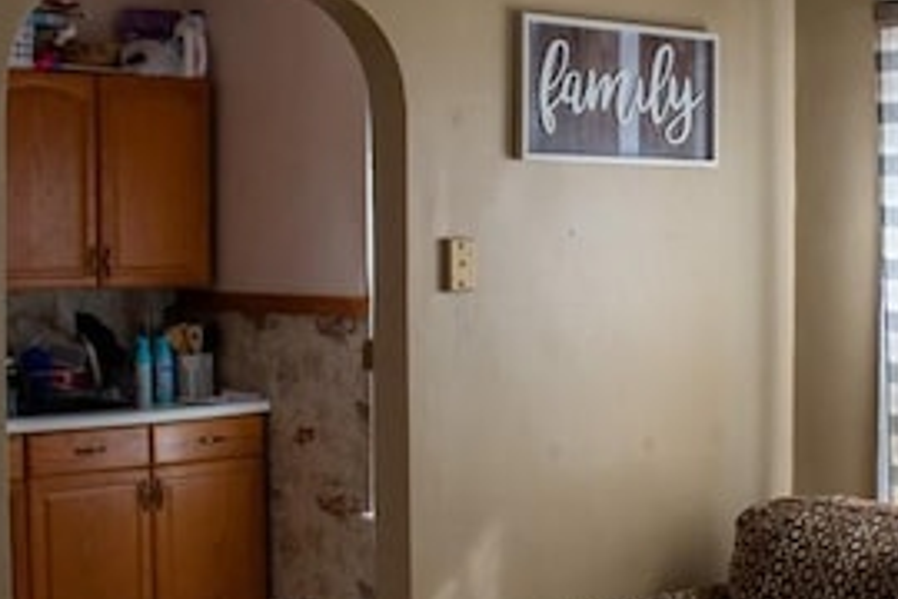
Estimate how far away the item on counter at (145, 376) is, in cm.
612.9
